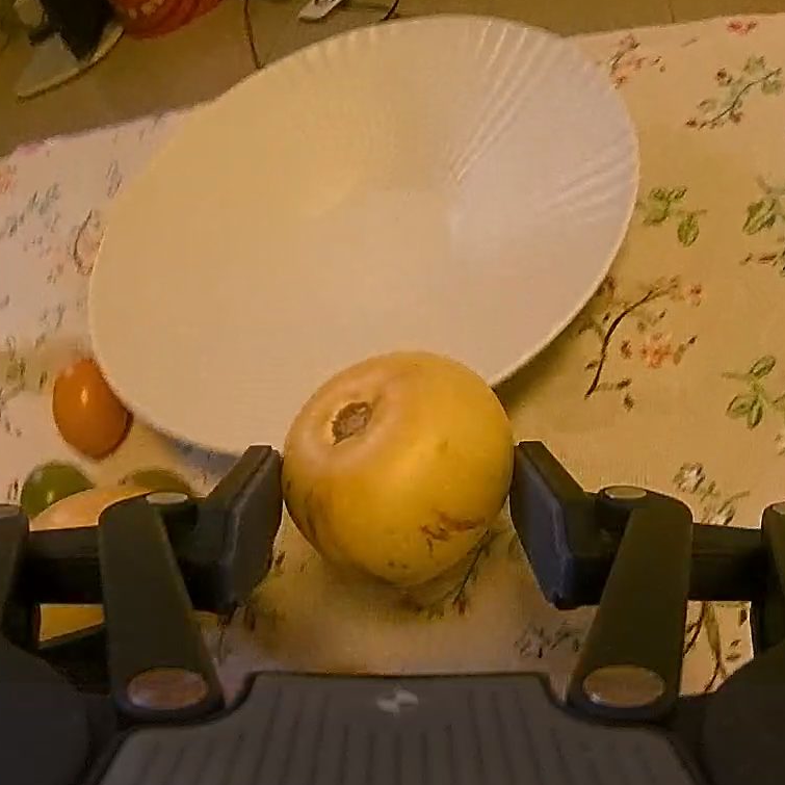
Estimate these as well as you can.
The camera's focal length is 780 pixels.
Which is it for the yellow fruit at x=402, y=447 to reach the white plate at x=420, y=184: farther from the camera, or closer to it? farther
Considering the gripper fingers open to 2.7 cm, is the yellow fruit at x=402, y=447 too wide to fit between them? Return a boolean. true
In image coordinates, must the yellow fruit at x=402, y=447 move up or down to reach the white plate at x=420, y=184? up
